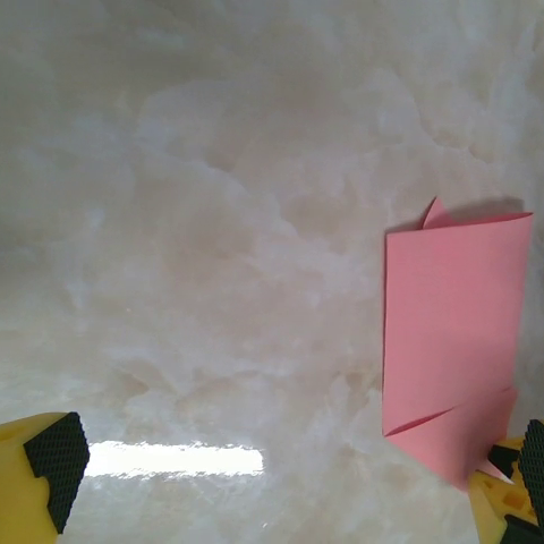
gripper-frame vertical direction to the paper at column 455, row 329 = down
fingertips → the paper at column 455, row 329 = 15.7 centimeters
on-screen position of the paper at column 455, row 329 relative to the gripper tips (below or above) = above
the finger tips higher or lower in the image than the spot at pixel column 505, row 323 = lower
